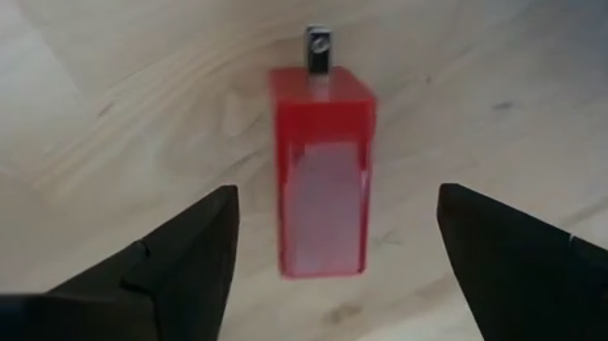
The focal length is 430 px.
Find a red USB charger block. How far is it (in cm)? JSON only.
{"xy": [325, 102], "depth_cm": 10.4}
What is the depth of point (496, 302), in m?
0.081
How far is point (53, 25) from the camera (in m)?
0.137
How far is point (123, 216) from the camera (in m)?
0.161
